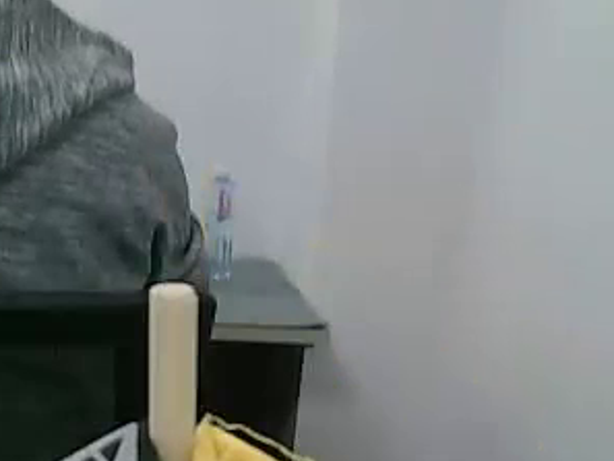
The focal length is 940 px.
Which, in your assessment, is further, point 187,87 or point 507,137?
point 187,87

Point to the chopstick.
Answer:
[174, 354]

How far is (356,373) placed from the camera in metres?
1.512

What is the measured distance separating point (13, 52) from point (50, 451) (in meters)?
0.278

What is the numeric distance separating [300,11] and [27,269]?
984mm

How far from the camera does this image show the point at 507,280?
1.221 meters

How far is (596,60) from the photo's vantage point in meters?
1.062

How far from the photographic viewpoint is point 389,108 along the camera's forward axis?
4.675 feet

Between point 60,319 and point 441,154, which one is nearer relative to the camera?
point 60,319

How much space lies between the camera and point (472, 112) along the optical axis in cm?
128.3

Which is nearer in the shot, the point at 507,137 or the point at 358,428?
the point at 507,137

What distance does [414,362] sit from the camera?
143.2 cm

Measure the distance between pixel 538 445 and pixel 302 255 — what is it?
55.2 cm

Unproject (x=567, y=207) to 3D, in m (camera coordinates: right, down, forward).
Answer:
(0.293, -0.025, 1.109)

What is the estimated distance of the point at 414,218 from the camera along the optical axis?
4.616ft

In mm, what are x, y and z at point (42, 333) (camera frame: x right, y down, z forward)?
(-166, 65, 575)

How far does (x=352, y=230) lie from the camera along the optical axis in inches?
58.61

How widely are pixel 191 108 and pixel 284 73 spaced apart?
0.163 meters
